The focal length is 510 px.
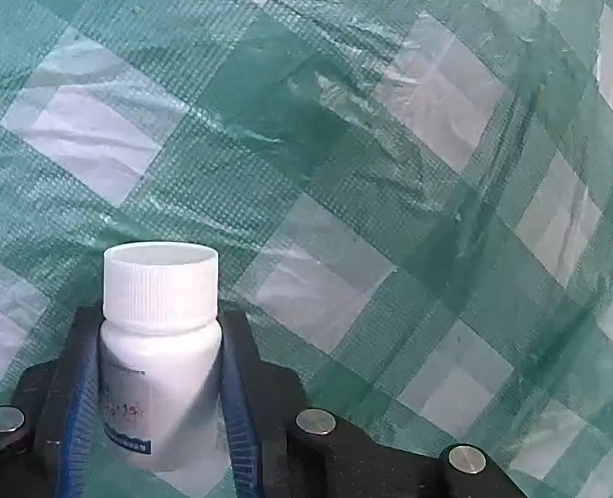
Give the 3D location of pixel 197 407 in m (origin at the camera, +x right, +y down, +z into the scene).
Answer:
(-0.023, 0.036, 0.108)

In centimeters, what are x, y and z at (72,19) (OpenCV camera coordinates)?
(-5.2, -5.4, 10.1)

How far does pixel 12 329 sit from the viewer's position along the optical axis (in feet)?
0.37

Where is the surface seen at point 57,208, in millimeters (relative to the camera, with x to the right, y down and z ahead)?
(-59, -9, 110)

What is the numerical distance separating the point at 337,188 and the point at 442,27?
0.175 ft

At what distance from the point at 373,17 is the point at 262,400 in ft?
0.31

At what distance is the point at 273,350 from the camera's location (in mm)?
135

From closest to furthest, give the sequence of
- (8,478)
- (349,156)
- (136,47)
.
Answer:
1. (8,478)
2. (136,47)
3. (349,156)

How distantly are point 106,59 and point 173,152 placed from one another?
2.7 centimetres

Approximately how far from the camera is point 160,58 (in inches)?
4.29

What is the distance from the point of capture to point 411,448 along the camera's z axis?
15.7 centimetres

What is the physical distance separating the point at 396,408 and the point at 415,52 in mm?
101

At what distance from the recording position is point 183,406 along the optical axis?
0.347 ft

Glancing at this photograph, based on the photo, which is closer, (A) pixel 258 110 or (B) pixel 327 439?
(B) pixel 327 439

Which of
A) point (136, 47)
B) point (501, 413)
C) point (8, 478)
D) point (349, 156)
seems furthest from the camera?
point (501, 413)

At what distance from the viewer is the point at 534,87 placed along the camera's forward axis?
0.14 m

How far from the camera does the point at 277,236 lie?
0.13 meters

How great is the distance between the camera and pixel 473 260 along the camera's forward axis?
0.478ft

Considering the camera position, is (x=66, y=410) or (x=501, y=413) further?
(x=501, y=413)

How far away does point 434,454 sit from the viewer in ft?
0.53

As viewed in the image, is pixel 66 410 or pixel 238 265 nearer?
pixel 66 410

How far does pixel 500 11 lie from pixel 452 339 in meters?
0.10

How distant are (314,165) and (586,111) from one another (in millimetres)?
99
